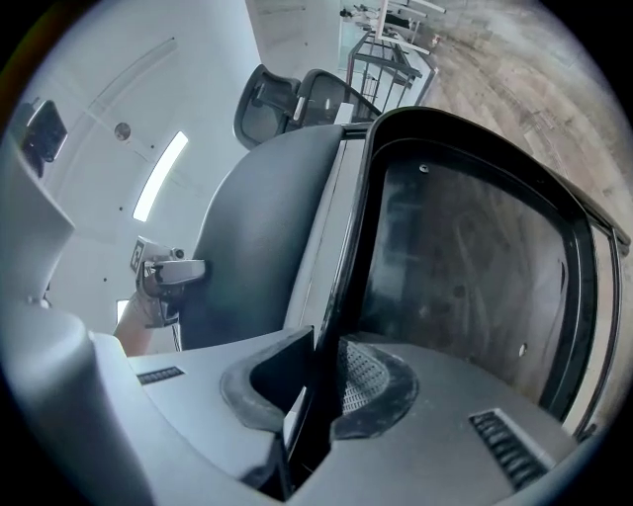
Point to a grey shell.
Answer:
(262,227)

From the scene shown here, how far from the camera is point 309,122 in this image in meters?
0.394

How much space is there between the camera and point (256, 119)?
0.333 meters

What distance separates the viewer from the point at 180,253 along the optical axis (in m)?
0.225

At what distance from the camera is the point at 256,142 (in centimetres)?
38.8

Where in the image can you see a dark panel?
[465, 267]
